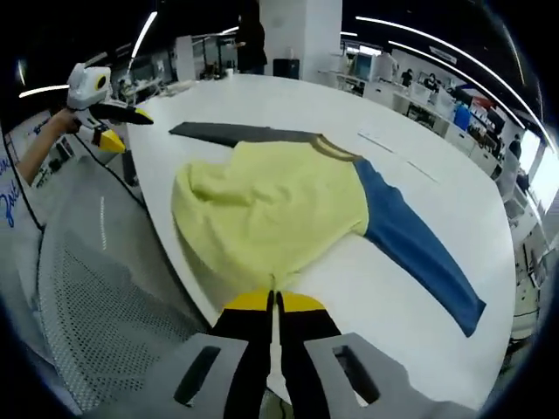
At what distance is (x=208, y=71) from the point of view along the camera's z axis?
15.599ft

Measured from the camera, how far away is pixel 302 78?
2.323 metres

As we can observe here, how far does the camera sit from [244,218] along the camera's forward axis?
0.902ft

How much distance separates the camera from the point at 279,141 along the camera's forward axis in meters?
0.429

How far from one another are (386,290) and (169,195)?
392 mm

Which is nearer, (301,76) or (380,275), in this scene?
(380,275)

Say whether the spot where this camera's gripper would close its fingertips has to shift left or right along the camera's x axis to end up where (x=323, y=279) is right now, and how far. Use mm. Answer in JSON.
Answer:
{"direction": "right", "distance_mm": 48}

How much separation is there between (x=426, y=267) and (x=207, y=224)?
351 mm

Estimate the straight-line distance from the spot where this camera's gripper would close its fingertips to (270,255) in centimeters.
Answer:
10.7

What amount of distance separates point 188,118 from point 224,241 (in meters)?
0.596

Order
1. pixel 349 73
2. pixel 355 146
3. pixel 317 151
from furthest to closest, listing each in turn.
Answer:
pixel 349 73
pixel 355 146
pixel 317 151

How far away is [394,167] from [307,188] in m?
0.265

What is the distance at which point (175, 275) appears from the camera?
0.221 meters

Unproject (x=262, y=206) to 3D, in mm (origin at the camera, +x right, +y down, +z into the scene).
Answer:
(-21, -6, 290)

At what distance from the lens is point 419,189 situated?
0.335m

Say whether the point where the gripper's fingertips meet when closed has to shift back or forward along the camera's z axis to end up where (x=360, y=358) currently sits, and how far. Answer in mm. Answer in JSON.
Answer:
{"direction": "back", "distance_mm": 85}

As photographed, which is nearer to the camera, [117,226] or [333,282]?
[333,282]

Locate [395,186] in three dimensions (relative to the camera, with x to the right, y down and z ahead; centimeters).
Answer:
(25.8, -5.2, 33.9)

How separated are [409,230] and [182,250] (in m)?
0.363

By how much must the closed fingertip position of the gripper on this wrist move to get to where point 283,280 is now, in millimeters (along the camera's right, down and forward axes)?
(-3, 29, 84)

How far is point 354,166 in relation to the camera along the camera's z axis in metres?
0.369

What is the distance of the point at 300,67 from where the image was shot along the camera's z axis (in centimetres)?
220.7

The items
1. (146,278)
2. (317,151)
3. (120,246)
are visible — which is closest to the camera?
(146,278)

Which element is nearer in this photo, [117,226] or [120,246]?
[120,246]

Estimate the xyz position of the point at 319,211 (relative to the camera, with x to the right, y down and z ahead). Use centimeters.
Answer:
(6.7, 0.2, 28.2)

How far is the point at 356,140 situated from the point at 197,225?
1.509 ft

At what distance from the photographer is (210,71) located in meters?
4.764
